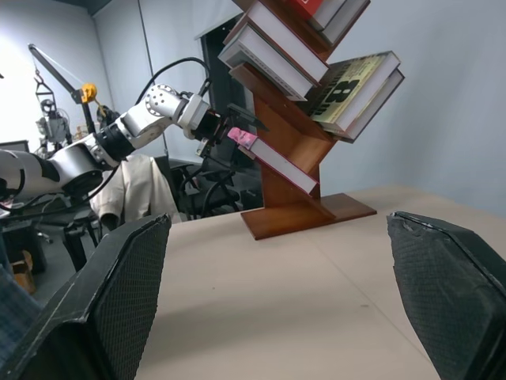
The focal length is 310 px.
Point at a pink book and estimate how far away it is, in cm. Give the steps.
Location: (254, 146)
Opposite edges: (230, 129), (311, 190)
Apparent span = sqrt((311 - 230)**2 + (190 - 129)**2) = 101 px
True span ~ 19.5 cm
Distance = focal length * true span / apparent span = 310 * 19.5 / 101 = 59.9 cm
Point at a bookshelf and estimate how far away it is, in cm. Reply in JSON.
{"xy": [306, 146], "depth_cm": 75.0}
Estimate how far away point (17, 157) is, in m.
0.430
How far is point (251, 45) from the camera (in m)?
0.529
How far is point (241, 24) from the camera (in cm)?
54.0
